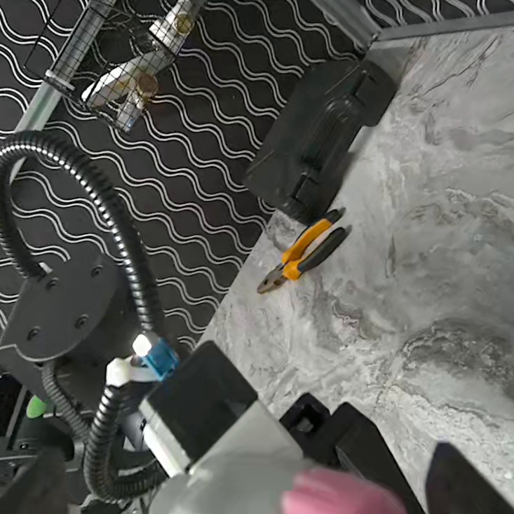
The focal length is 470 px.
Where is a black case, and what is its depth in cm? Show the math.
Pixel: (342, 95)
Opposite edges: (276, 208), (364, 60)
Size in pixels = √((364 − 276)² + (208 − 60)²) = 172 px
Physical size ≈ 23.3 cm
Distance = focal length × physical size / size in pixels = 470 × 23.3 / 172 = 63.7 cm
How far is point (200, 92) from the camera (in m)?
0.783
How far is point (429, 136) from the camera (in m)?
0.584
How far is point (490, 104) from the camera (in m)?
0.527
